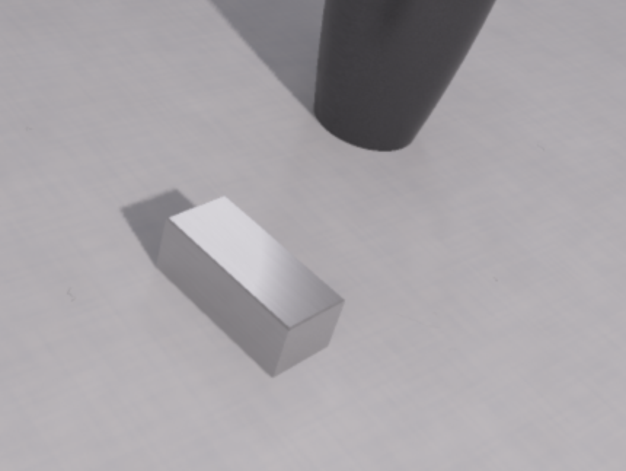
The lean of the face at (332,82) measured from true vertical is 10°.
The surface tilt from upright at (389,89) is 8°.
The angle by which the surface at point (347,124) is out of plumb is 11°.
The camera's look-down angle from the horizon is 37°.
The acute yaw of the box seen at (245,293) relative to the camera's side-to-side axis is 44°.
